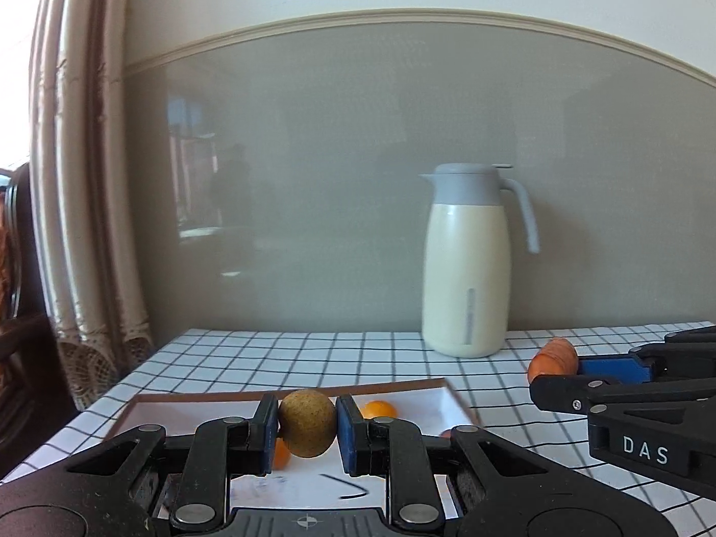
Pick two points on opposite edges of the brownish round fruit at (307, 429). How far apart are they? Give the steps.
Actual size ≈ 2.5 cm
Edges: (306, 389), (308, 457)
Size in pixels = √((308 - 306)² + (457 - 389)²) = 68 px
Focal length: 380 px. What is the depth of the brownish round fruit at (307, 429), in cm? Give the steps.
Distance = focal length · actual size / size in pixels = 380 · 2.5 / 68 = 14.0 cm
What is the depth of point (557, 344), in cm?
17.0
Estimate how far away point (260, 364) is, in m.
0.548
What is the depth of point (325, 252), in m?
0.642
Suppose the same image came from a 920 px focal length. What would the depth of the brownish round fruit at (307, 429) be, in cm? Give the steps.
Distance = focal length · actual size / size in pixels = 920 · 2.5 / 68 = 33.8 cm
